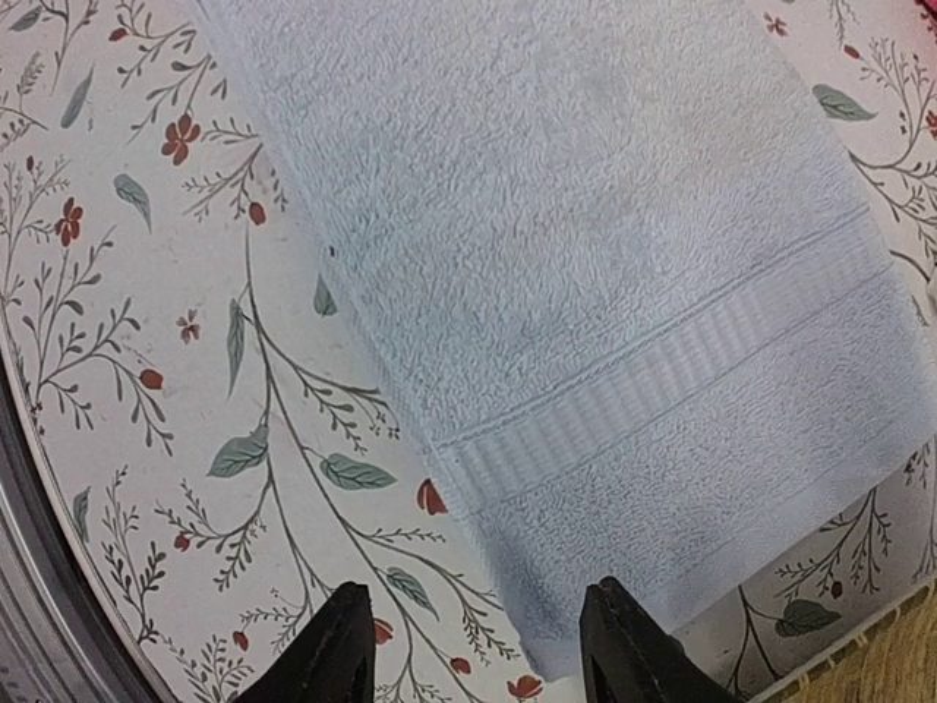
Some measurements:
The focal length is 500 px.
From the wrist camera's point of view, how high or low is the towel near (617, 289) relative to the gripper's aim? up 4.2 cm
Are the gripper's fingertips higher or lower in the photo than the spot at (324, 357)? lower
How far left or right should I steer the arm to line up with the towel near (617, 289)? right 4.2 cm
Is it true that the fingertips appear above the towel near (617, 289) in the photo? no
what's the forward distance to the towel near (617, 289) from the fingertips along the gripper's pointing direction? around 7.4 cm
